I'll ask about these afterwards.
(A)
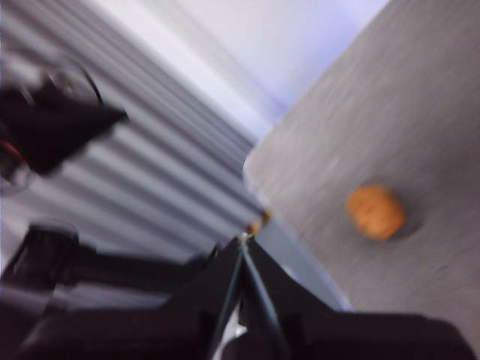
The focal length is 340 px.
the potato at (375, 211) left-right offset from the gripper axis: 6.8 in right.
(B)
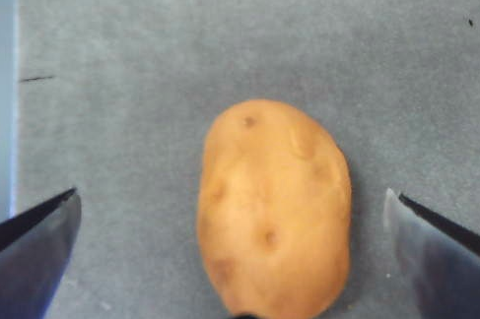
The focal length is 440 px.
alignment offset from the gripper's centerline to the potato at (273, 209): 0.4 in right, 0.5 in down.
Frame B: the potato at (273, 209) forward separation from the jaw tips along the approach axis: 0.6 in.
